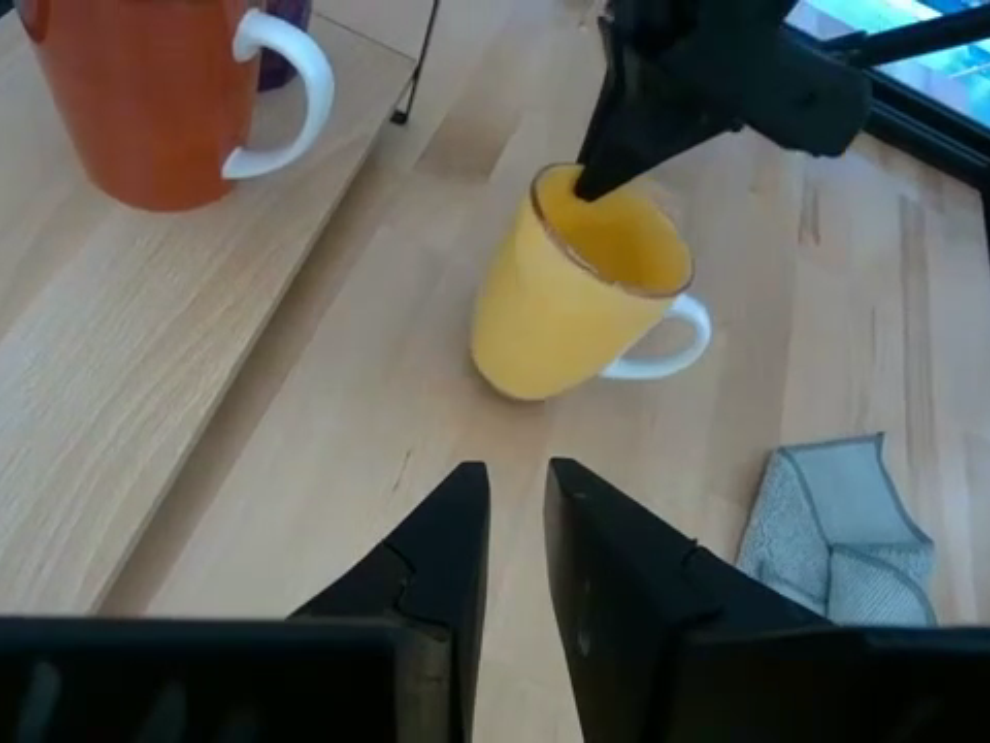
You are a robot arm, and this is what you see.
### Looking at the image, is the white handle seen at column 265, row 31 situated on the gripper's left or right?
left

### Estimate the sideways and vertical offset of the mug seen at column 588, row 277 from the gripper's line of sight. (in millimeters)
right by 44; up by 1

### What's the remaining forward stroke to the white handle seen at column 265, row 31? (in millimeters) Leave out the unit.
180

### How much farther forward along the approach axis is the mug seen at column 588, row 277 than the fingertips? (in millimeters) Leave out the unit.
176

